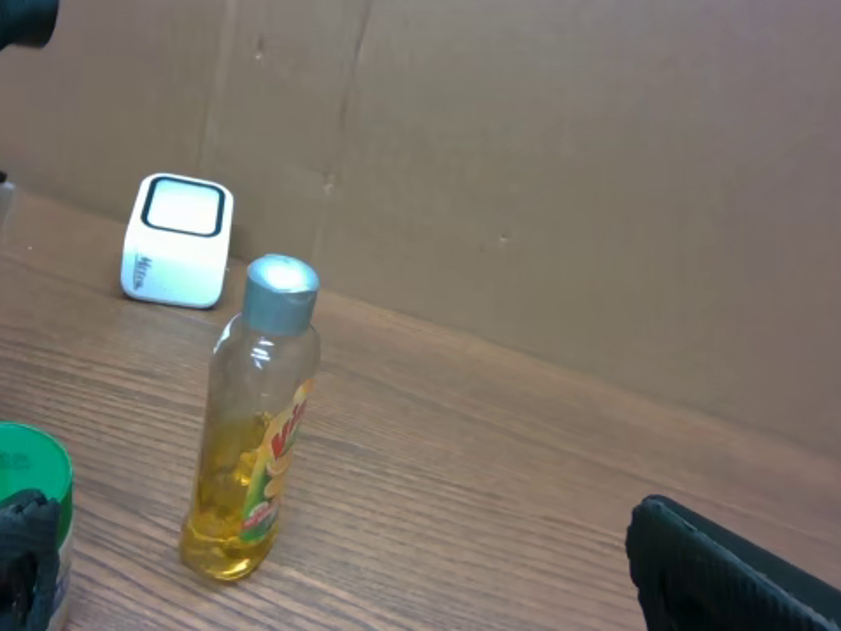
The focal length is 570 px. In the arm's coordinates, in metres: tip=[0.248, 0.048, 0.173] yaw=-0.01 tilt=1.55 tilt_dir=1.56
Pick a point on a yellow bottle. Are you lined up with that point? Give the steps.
Yellow bottle: at (267, 349)
Where the gripper would land if it went straight down: below the image
Offset right in the image ≈ -0.026 m
Offset up in the image ≈ 0.139 m
Image right, in the arm's axes = (cos(yaw), sin(yaw)) = (cos(-0.01), sin(-0.01)) = (1.000, -0.010)
Image up, in the arm's axes = (-sin(yaw), cos(yaw)) = (0.010, 1.000)
Move = offset right × image right + offset up × image up = -0.026 × (1.000, -0.010) + 0.139 × (0.010, 1.000) = (-0.025, 0.139) m
Goal = tip + move = (0.248, 0.048) + (-0.025, 0.139) = (0.223, 0.187) m
Length of the move = √((-0.025)² + 0.139²) = 0.141 m
Lined up (within 0.02 m)? 0.141 ≥ 0.02, so no
